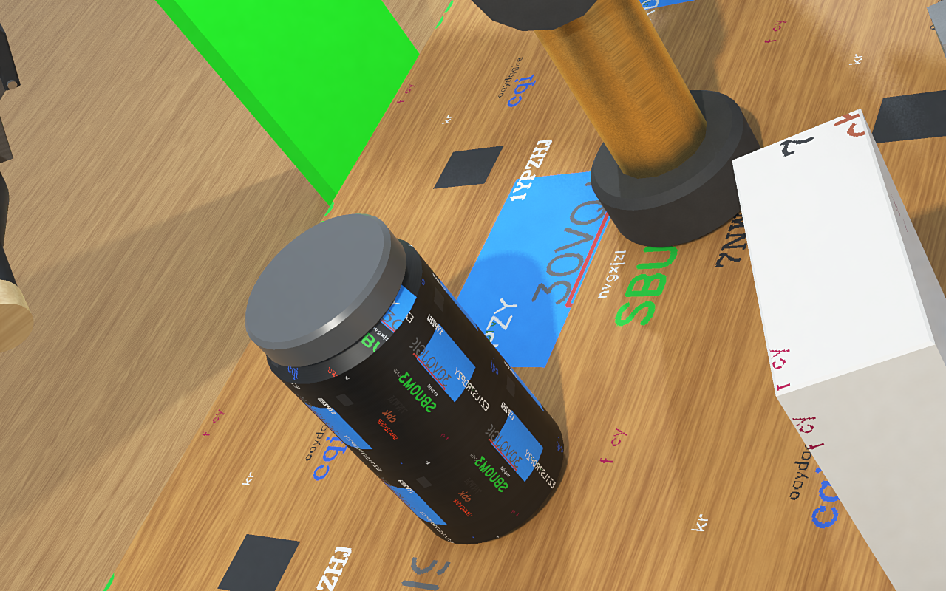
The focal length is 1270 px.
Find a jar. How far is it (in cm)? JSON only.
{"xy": [405, 378], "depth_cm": 49.3}
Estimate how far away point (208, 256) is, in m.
2.296
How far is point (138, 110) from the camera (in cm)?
291.6
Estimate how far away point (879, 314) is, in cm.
30.1
